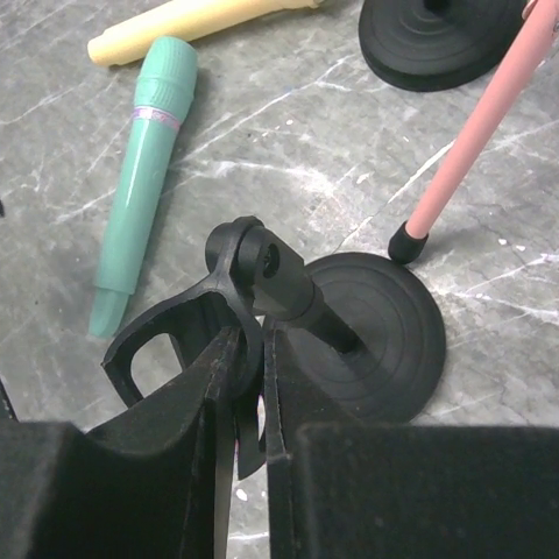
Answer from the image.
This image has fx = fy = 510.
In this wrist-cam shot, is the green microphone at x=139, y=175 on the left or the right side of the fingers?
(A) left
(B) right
(A) left
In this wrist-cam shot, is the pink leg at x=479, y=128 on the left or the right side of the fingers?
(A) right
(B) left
(A) right
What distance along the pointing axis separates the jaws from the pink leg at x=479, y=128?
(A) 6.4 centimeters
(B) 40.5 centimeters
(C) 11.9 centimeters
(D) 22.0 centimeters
(C) 11.9 centimeters
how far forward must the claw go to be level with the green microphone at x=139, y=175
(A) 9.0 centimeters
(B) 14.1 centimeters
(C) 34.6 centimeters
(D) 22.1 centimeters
(D) 22.1 centimeters
